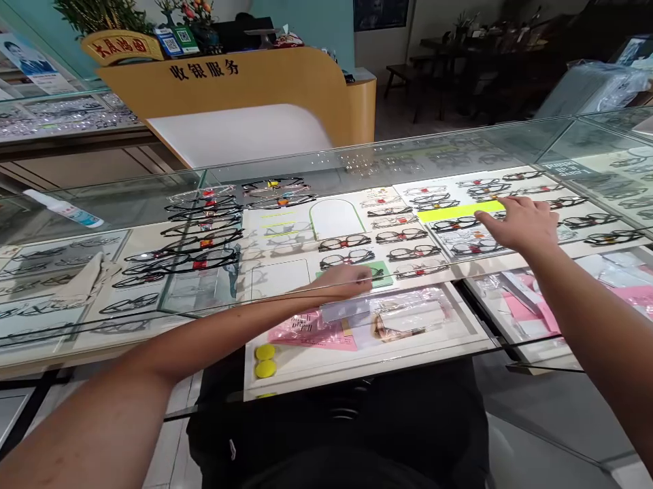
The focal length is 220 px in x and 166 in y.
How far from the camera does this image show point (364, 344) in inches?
19.73

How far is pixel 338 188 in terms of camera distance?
792 mm

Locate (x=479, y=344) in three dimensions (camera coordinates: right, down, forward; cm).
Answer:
(32.3, 27.7, 43.2)

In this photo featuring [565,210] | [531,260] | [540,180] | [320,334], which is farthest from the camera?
[540,180]

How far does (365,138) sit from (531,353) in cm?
183.1

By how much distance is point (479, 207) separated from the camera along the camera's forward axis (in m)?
0.644

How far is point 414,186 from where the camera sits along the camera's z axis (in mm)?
748

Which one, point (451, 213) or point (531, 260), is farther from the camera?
point (451, 213)

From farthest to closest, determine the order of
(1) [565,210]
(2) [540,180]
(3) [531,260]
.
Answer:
(2) [540,180]
(1) [565,210]
(3) [531,260]

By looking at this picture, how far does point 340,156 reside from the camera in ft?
3.116

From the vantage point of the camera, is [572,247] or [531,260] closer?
[531,260]

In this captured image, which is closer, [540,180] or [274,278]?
[274,278]

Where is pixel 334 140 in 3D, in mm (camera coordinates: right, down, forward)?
(61, -995, 1533)

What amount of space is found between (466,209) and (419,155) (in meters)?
0.417

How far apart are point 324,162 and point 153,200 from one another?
71.6 cm

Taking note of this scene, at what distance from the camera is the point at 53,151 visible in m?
1.958

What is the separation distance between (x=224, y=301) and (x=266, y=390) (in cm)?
25.7

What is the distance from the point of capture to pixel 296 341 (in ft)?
1.746

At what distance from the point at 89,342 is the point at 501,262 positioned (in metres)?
1.034

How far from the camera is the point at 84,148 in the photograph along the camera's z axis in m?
1.838

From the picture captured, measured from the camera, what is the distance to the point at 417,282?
20.66 inches

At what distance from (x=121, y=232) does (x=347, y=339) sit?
88.1 centimetres

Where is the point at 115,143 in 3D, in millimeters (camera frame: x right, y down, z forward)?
(-1566, -1009, 1749)
